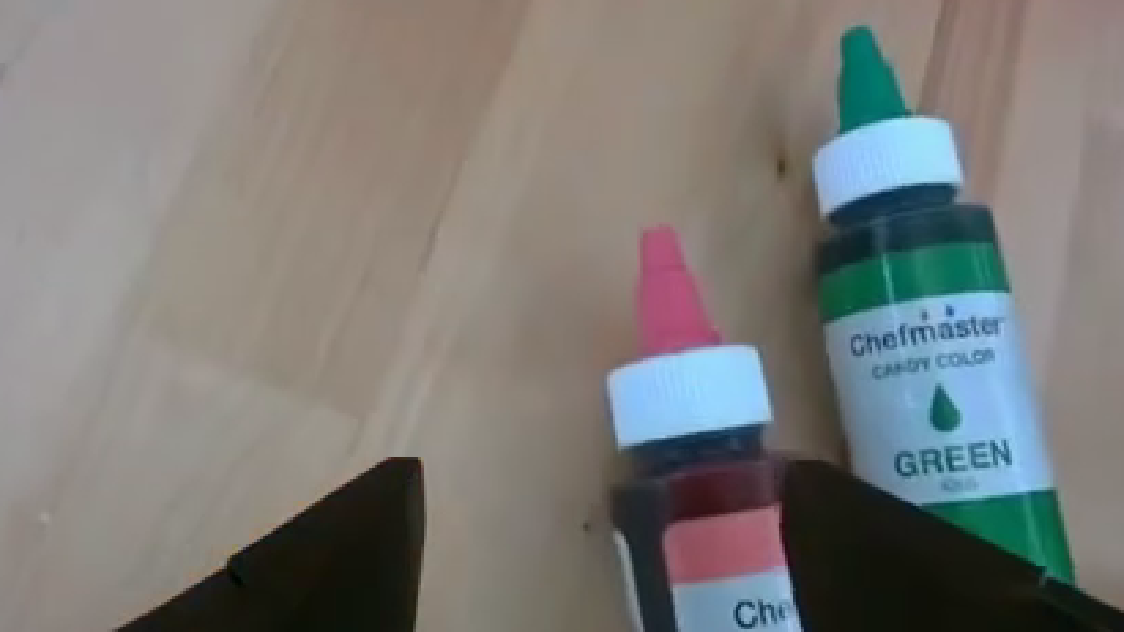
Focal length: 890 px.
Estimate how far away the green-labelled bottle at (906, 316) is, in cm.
16.8
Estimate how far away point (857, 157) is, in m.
0.182
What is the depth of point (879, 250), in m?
0.175
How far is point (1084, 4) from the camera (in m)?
0.249
